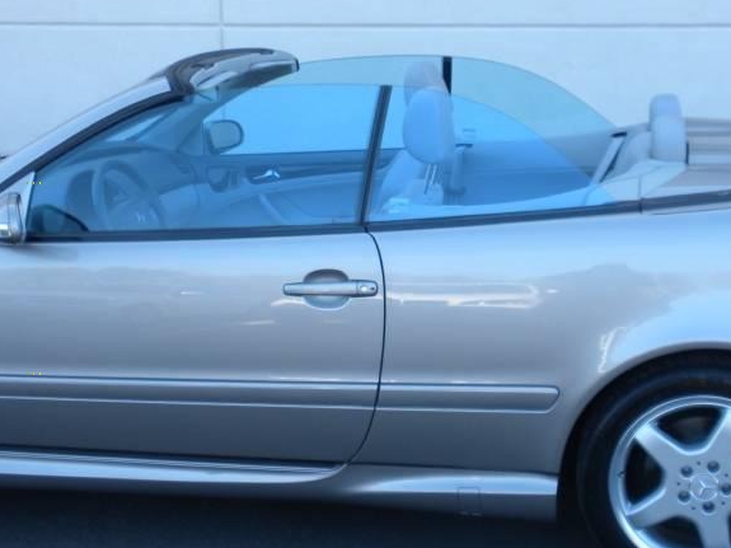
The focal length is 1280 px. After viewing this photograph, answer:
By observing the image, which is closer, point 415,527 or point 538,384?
point 538,384

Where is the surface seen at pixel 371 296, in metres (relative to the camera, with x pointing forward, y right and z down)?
(3.44, 0.02, 0.06)

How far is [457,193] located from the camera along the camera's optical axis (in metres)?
3.68

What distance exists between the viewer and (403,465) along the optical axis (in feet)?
11.8

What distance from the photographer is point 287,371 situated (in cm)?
352

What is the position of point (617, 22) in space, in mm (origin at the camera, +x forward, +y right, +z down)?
(6782, 1350, -1350)

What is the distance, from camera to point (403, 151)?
375 centimetres

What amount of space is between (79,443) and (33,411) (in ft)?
0.52

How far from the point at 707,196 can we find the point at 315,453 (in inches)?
50.8

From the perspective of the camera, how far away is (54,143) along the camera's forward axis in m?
3.79

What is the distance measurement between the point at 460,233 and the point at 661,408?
2.32 feet

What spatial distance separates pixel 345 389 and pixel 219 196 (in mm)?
786

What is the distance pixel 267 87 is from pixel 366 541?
1433 mm

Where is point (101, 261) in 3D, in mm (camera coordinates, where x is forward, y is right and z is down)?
(3624, -738, -36)

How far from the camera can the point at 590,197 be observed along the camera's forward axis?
3.51 meters

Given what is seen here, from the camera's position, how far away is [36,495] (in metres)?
4.31

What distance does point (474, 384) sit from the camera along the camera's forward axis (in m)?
3.44

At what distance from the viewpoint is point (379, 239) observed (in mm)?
3485

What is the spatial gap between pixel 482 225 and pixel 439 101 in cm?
43
